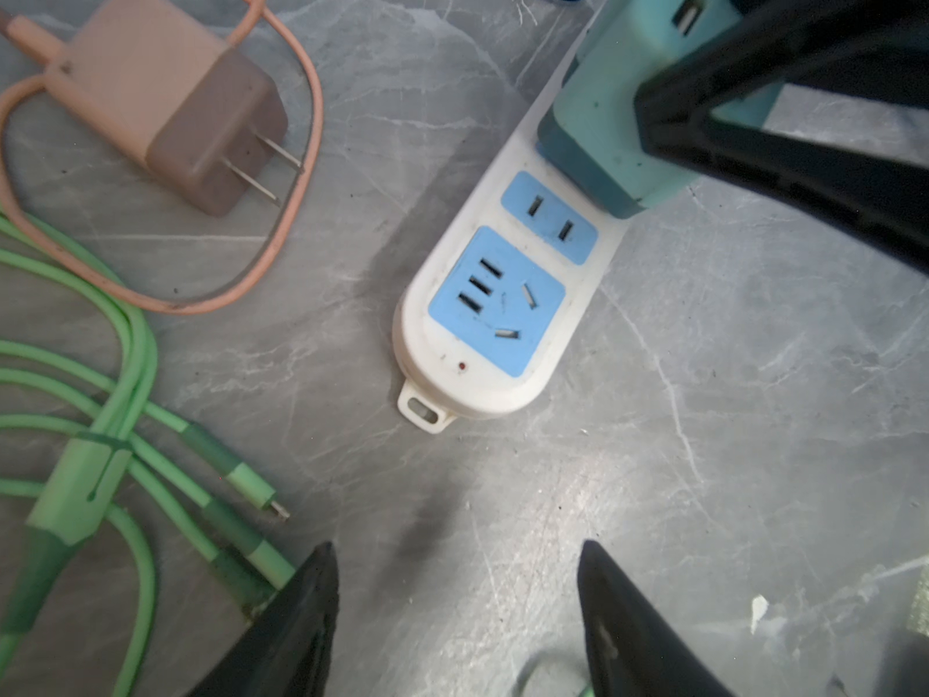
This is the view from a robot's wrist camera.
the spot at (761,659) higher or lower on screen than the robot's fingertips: lower
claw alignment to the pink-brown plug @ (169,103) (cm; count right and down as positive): -8.0, -9.4
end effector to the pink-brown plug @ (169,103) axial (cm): 6.1
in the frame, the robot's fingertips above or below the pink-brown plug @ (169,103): below
